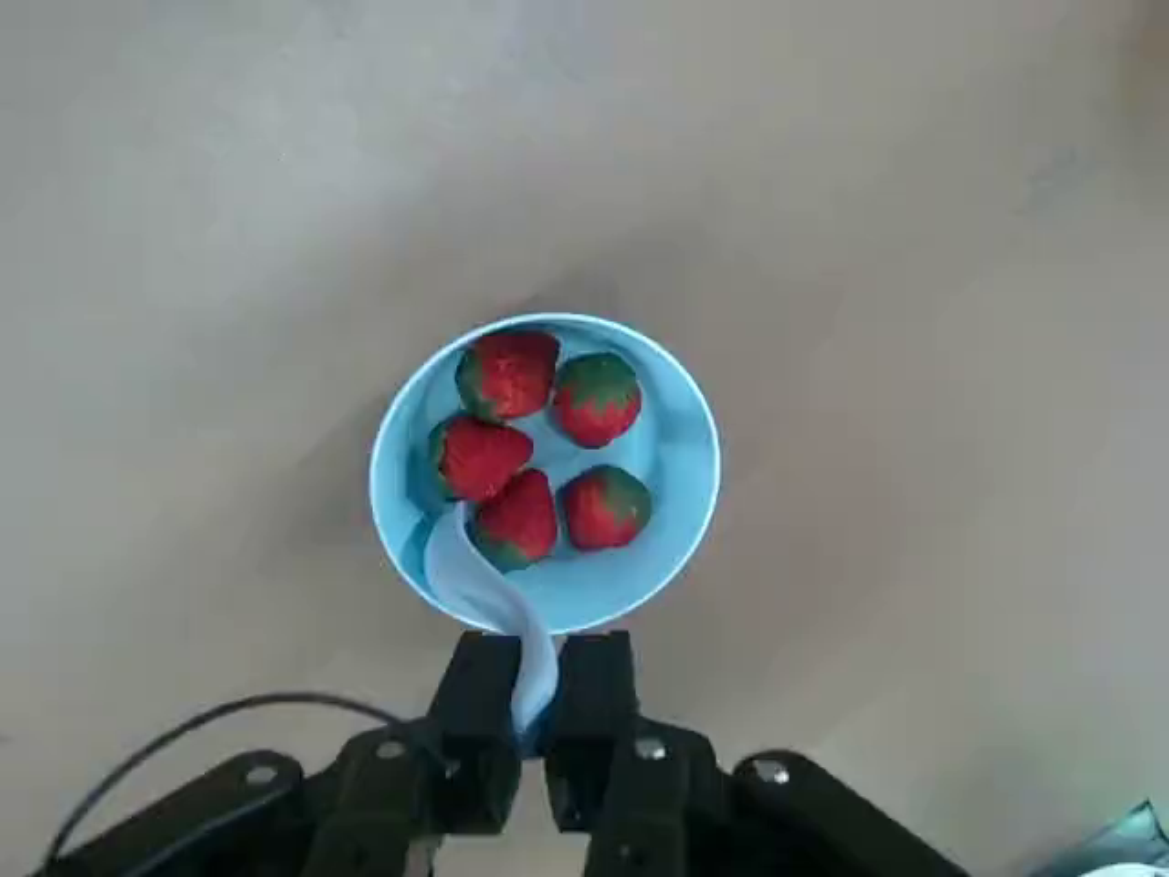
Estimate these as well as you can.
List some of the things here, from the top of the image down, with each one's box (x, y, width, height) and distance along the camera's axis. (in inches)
1. light blue bowl: [369, 312, 351, 322]; 10.7 in
2. red strawberry: [455, 331, 104, 89]; 9.4 in
3. red strawberry: [553, 353, 88, 95]; 9.6 in
4. red strawberry: [429, 415, 104, 86]; 9.9 in
5. red strawberry: [561, 464, 91, 88]; 10.5 in
6. red strawberry: [468, 470, 89, 102]; 10.3 in

